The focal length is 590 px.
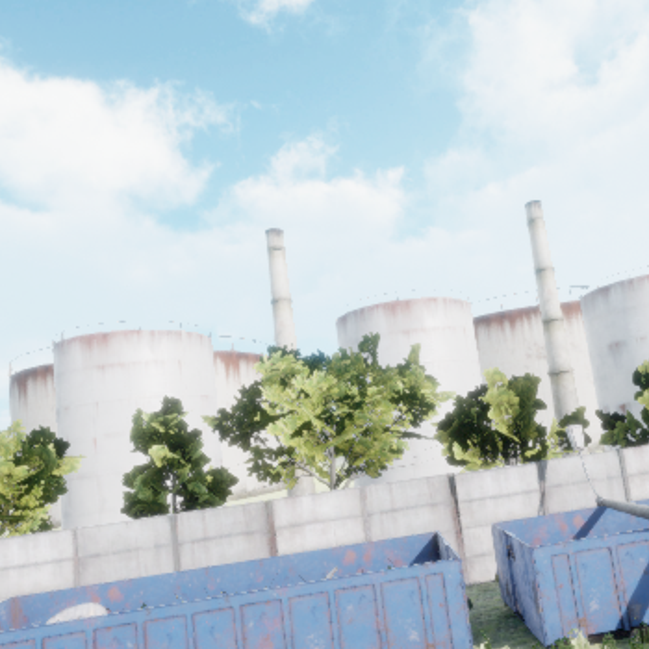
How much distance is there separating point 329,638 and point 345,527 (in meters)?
7.14

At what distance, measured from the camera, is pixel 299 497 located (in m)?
19.9

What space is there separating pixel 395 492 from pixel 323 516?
252 cm

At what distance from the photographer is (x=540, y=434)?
21763 millimetres

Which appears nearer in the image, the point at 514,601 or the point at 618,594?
the point at 618,594

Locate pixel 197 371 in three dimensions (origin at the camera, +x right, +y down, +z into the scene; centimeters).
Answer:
(-1068, 455, 5523)

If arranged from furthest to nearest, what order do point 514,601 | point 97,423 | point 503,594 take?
point 97,423 → point 503,594 → point 514,601

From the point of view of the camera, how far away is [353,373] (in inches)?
913

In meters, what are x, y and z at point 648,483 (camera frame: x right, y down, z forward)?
(11.42, 5.66, 18.97)

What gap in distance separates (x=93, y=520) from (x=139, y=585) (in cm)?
3606

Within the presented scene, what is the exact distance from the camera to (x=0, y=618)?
16.7 metres

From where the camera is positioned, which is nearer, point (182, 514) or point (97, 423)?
point (182, 514)

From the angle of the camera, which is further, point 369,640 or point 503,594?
point 503,594

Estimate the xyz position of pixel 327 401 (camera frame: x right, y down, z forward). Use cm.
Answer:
(26, 304, 2265)

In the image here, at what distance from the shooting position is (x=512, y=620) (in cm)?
1456

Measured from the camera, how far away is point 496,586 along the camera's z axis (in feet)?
59.3

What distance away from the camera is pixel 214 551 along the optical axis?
64.6 feet

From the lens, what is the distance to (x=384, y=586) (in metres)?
12.6

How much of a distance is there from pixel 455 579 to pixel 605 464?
978 cm

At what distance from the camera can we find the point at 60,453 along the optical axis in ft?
85.0

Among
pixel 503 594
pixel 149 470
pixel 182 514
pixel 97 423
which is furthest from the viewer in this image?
pixel 97 423

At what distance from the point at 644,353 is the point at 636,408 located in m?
5.16

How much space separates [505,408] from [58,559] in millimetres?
15347
